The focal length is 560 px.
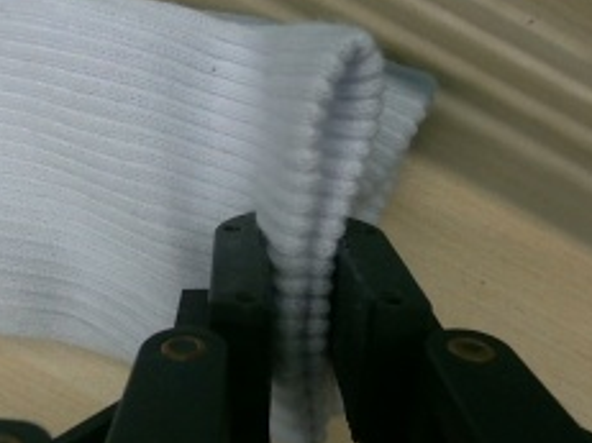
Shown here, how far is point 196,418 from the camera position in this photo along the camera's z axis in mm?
57

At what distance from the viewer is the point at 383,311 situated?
7.4 centimetres

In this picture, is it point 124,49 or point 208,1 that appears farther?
point 208,1

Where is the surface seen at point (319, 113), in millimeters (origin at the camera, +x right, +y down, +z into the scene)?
(4, -17, 92)

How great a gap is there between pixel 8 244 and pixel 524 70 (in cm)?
10.9

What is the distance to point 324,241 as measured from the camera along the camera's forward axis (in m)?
0.094

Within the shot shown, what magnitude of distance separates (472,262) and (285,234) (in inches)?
1.98

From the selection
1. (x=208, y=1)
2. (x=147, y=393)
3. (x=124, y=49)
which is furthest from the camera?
(x=208, y=1)

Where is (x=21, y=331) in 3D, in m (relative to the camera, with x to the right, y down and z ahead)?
(-0.056, 0.022, 0.108)

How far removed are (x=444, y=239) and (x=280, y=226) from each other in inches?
1.78

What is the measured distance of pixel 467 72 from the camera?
12.1 centimetres

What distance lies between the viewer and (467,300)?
12.5 centimetres

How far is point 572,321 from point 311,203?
2.77 inches

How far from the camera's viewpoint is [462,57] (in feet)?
0.395

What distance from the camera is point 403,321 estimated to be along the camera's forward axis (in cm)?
7.4

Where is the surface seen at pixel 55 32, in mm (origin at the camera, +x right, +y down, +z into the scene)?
(-41, -33, 92)

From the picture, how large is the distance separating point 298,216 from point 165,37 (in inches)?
1.49

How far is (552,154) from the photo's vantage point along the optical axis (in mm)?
123

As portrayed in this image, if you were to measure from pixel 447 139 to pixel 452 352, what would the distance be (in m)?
0.063

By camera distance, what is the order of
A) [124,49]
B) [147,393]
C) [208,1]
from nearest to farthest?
[147,393], [124,49], [208,1]

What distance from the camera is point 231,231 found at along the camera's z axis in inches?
3.69

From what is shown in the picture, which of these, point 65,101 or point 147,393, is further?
point 65,101

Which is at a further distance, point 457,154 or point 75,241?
point 457,154
